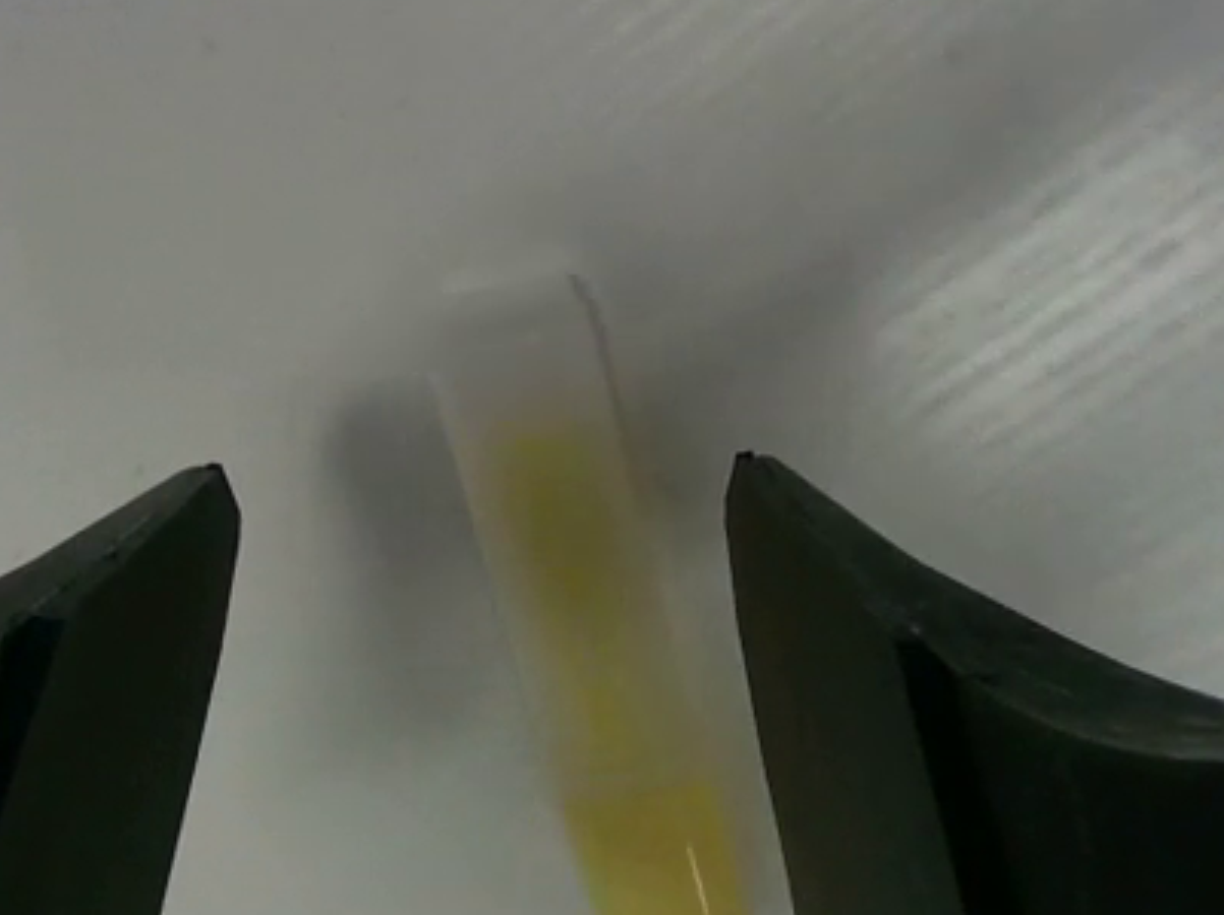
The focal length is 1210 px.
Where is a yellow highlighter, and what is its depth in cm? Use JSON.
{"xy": [593, 721], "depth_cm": 18.5}
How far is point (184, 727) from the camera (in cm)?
12.7
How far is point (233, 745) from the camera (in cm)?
20.3
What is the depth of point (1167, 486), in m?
0.164
